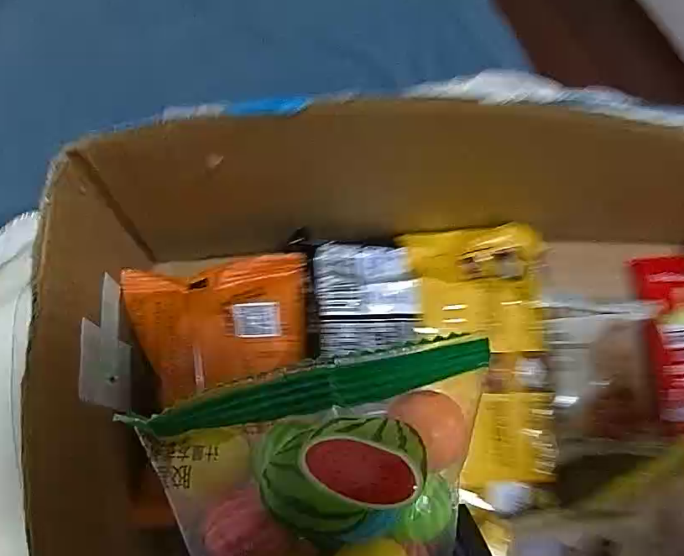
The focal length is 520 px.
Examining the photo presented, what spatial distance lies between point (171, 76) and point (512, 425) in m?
0.773

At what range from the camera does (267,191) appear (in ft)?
0.581

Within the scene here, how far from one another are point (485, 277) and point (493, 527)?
9.4cm

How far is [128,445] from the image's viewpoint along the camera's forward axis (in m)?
0.167

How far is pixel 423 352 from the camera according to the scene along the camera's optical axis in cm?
9.6

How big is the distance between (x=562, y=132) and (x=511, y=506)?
130 millimetres

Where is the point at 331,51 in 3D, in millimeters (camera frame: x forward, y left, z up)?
(812, 17, 382)

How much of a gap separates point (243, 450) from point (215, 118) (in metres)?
0.094

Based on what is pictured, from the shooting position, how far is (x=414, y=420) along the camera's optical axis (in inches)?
3.59

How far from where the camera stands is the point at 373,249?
0.205 metres

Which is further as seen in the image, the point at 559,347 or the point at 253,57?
the point at 253,57

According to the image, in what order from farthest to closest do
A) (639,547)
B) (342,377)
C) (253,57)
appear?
(253,57)
(639,547)
(342,377)

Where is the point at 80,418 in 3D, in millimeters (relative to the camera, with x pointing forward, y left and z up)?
(139, 80, -40)

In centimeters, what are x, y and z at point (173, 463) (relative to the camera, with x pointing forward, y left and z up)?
(9.1, 3.3, -3.5)

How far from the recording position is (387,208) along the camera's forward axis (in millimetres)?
196

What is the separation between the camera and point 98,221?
162mm

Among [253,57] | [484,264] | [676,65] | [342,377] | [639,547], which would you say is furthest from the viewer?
[676,65]

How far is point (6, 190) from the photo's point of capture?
2.124ft

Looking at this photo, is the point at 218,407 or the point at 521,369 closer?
the point at 218,407

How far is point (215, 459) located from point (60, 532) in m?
0.068

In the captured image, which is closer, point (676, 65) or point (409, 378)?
point (409, 378)

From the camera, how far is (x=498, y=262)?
0.201m

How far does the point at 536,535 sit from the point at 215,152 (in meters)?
0.162
